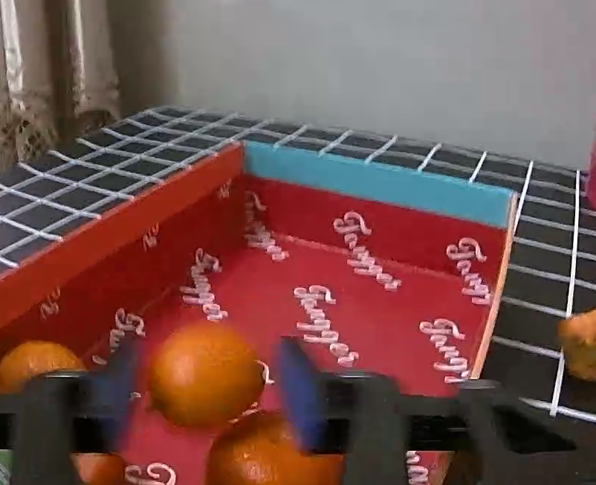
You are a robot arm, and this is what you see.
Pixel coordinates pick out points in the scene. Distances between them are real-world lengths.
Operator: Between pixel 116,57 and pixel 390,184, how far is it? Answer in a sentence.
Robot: The distance from pixel 390,184 to pixel 116,57 is 21.0 inches.
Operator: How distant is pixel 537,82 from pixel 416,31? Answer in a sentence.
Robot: The estimated distance from pixel 537,82 to pixel 416,31 is 5.1 inches.
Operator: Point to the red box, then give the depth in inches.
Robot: 374,178, 12.0 inches
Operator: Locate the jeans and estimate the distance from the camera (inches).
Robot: No jeans in view, so I can't say.
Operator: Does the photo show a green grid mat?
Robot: No
